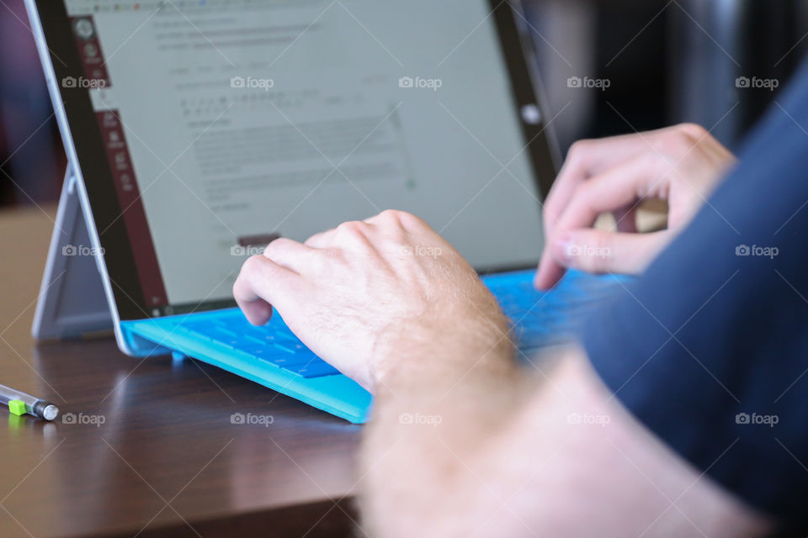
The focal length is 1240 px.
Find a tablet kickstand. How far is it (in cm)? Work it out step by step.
Position in the image: (71, 276)
Opposite edges: (70, 166), (70, 337)
Size in the image = 337 - 166 = 171 px
True size: about 10.1 cm
Depth = focal length * true size / size in the image = 1240 * 10.1 / 171 = 73.2 cm
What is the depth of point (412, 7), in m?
0.836
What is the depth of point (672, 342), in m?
0.420
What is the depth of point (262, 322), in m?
0.654
